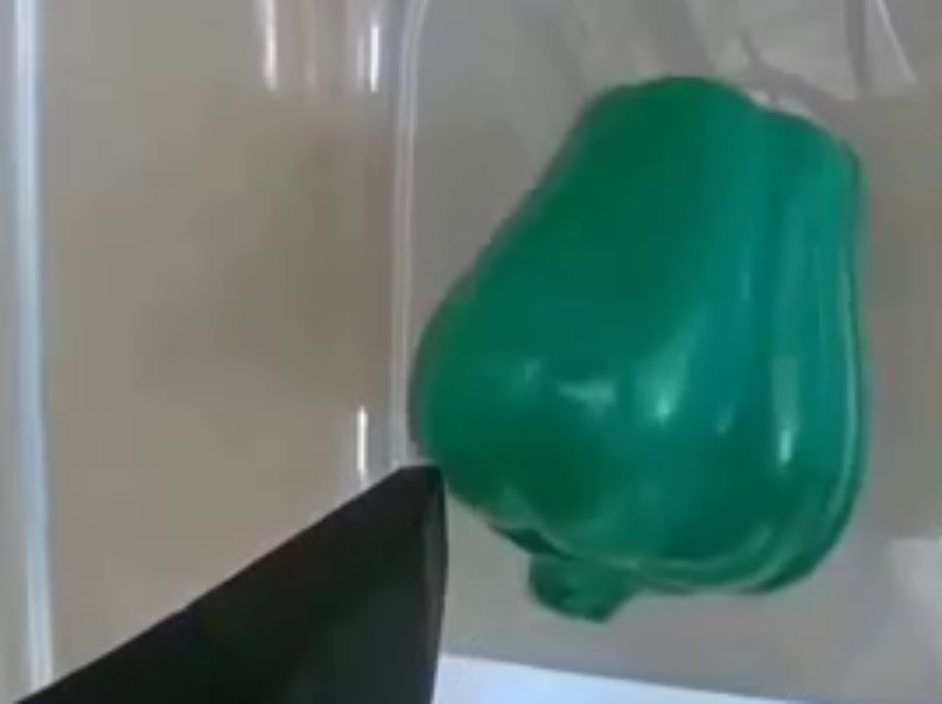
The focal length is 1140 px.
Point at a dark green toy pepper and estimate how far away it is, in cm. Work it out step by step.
Pixel: (653, 352)
Endpoints: (418, 350), (863, 350)
Size in pixels = 863 - 418 = 445 px
Physical size ≈ 4.8 cm
Distance = focal length × physical size / size in pixels = 1140 × 4.8 / 445 = 12.3 cm
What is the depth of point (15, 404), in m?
0.173
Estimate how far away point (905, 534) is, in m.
0.150
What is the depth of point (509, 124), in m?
0.153
